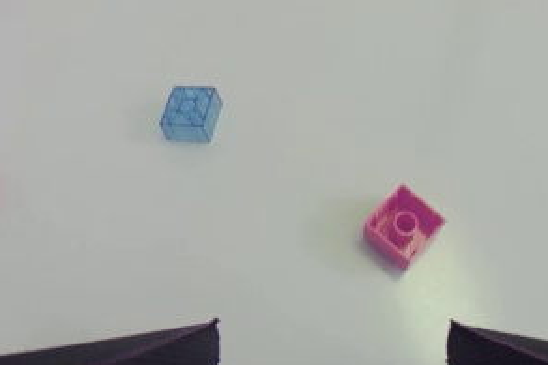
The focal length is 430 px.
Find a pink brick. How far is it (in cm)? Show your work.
Location: (403, 225)
Endpoints: (379, 252), (421, 202)
Apparent span = sqrt((421 - 379)^2 + (252 - 202)^2) = 65 px
Actual span ≈ 3.6 cm
Depth = focal length * actual span / apparent span = 430 * 3.6 / 65 = 23.8 cm
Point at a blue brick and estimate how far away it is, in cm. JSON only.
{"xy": [195, 102], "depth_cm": 25.3}
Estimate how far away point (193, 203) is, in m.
0.250
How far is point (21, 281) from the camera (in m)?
0.232
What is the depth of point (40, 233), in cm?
24.4
